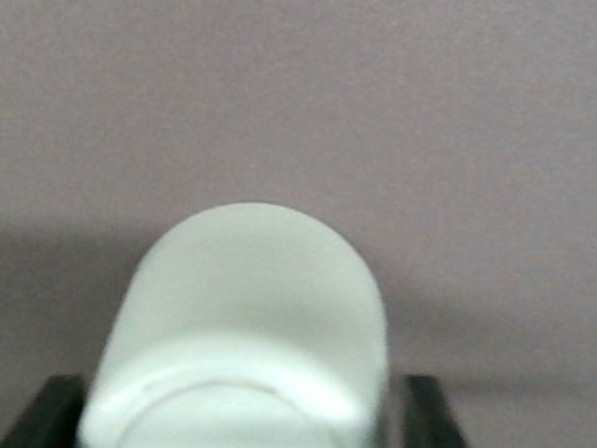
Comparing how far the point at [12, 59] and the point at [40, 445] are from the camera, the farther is the point at [12, 59].
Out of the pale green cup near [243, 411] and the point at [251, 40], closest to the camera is the pale green cup near [243, 411].
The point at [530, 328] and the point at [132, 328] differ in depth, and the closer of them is the point at [132, 328].
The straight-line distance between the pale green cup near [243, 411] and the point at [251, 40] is 4.5in.
